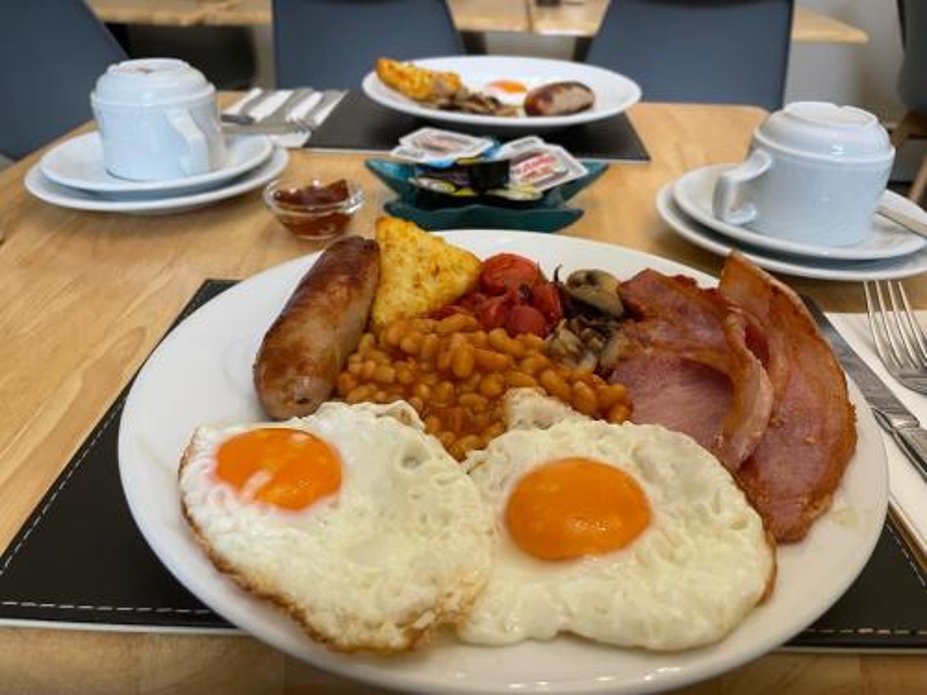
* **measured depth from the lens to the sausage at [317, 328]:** 52.2 centimeters.
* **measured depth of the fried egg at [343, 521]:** 44.0 centimeters.
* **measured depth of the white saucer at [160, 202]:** 69.0 centimeters.
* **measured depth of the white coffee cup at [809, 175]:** 62.7 centimeters.
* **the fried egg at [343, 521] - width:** 12.2 centimeters.
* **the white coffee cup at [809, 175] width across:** 10.4 centimeters.
